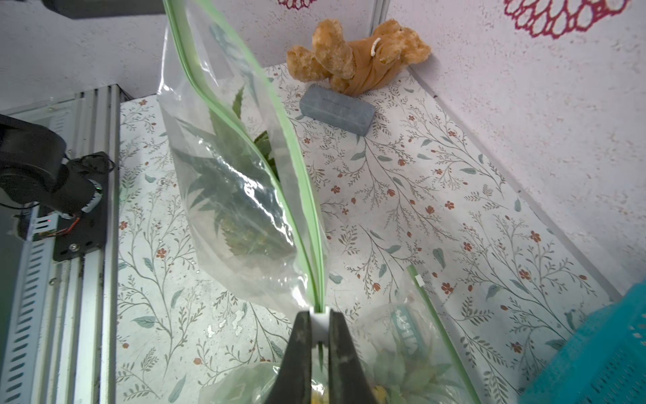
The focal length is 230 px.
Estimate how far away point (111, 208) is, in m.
0.407
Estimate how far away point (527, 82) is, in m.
0.412
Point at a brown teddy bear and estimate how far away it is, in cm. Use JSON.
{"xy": [360, 65], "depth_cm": 47.1}
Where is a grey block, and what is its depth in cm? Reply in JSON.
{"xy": [342, 111], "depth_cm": 48.8}
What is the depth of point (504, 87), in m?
0.449
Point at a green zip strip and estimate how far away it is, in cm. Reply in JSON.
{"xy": [411, 268], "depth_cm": 33.7}
